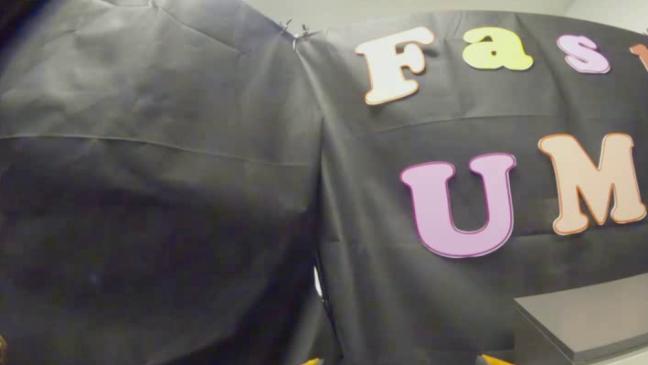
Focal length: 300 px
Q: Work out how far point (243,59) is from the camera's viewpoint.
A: 43.4cm
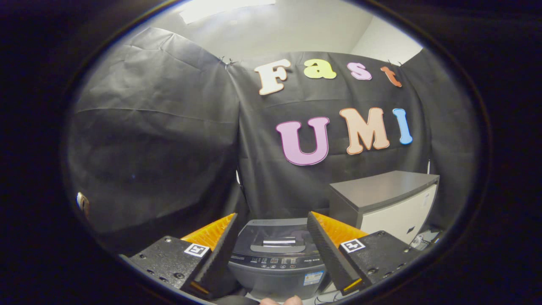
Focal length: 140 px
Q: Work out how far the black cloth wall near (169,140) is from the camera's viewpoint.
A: 26.3cm
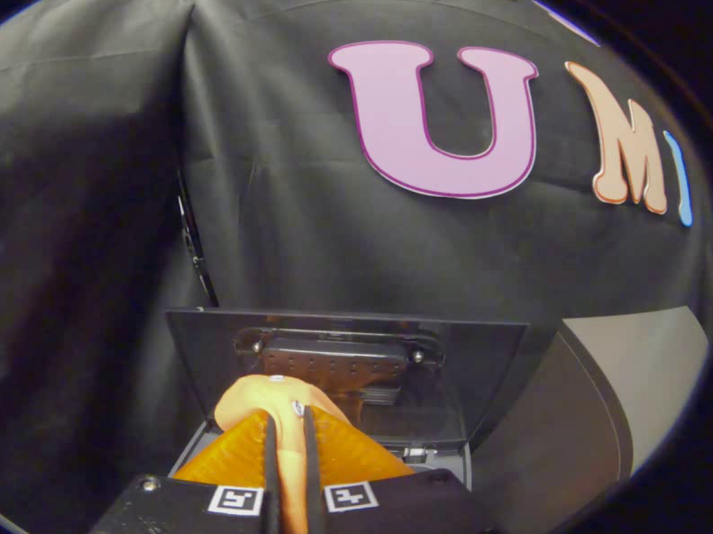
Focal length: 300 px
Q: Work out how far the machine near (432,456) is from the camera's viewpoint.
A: 30.4cm
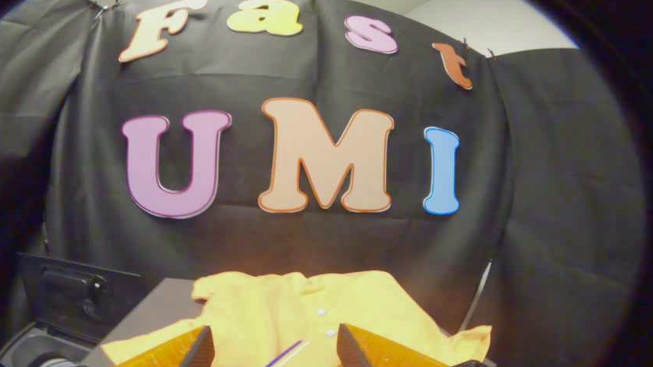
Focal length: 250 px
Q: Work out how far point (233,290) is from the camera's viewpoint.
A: 26.1cm
